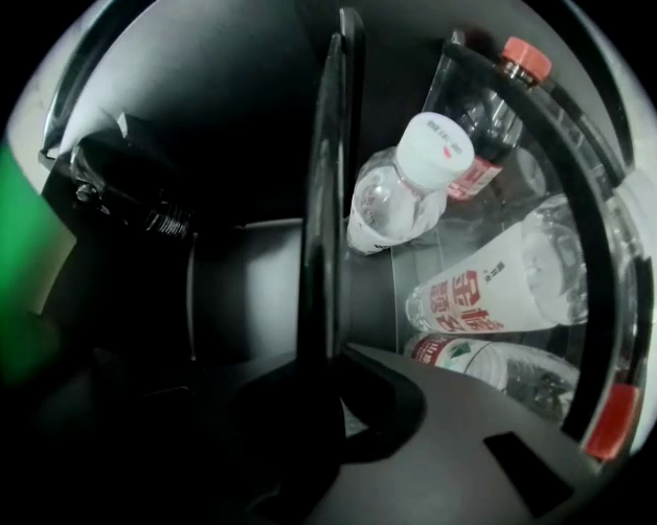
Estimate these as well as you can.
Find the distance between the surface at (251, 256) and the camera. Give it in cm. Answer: 27.7
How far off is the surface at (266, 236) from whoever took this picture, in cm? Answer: 28.1
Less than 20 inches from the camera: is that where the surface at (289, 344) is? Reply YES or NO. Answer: YES.
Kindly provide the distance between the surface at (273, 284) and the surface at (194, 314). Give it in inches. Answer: 8.0
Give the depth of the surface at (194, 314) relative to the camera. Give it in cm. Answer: 27.0
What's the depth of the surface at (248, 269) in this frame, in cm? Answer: 27.4
